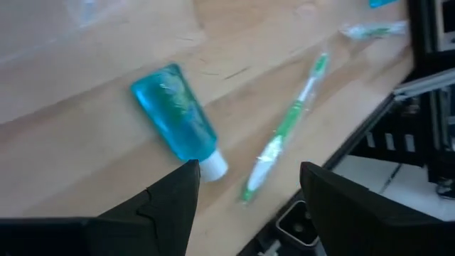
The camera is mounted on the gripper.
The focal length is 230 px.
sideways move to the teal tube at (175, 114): 46 millimeters left
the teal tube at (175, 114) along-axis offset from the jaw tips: 53 millimeters
